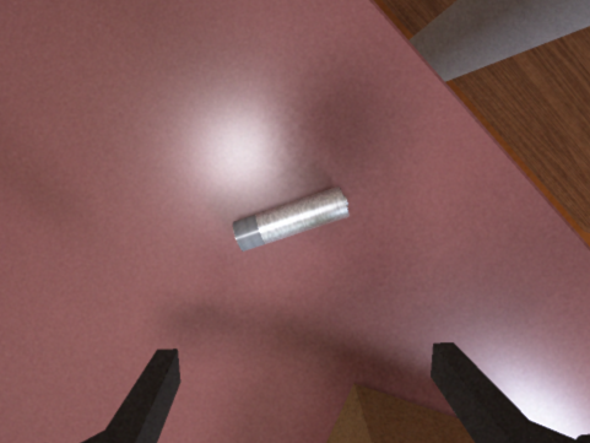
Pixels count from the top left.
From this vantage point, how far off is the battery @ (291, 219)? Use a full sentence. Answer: Relative to the camera, the battery @ (291, 219) sits at a depth of 6.5 inches.
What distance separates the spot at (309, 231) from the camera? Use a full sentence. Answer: As far as I can tell, the spot at (309, 231) is 7.2 inches from the camera.
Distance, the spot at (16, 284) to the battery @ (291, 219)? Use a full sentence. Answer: Taking depth into account, the spot at (16, 284) and the battery @ (291, 219) are 5.5 inches apart.
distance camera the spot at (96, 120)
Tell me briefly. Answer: The spot at (96, 120) is at a depth of 6.7 inches.
